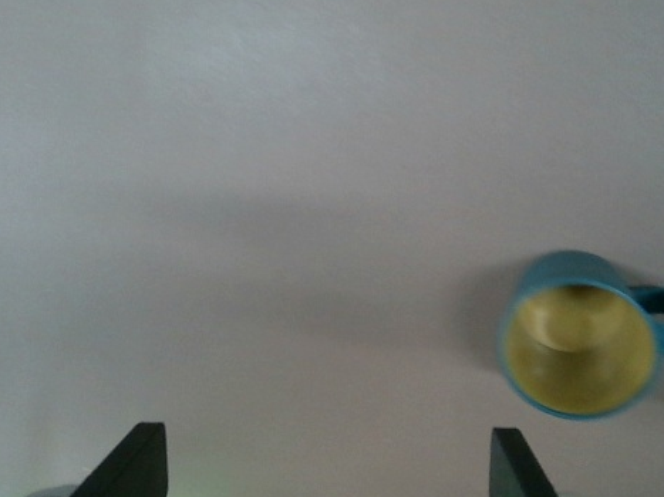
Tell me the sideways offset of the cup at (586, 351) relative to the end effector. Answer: Right by 16cm.
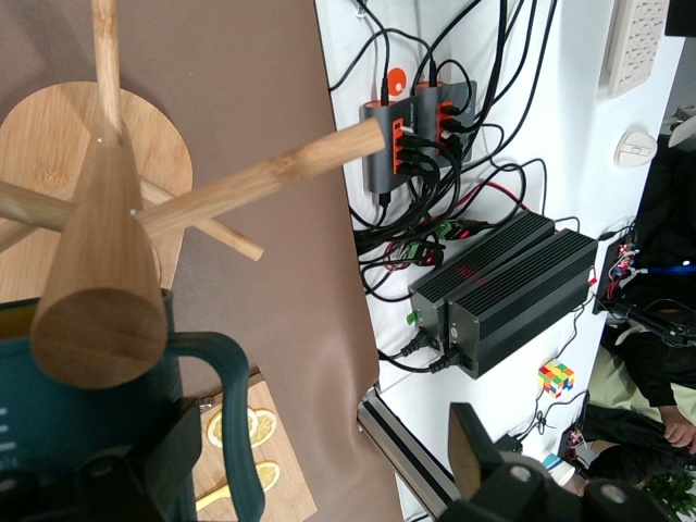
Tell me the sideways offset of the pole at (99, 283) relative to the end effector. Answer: Left by 5cm.
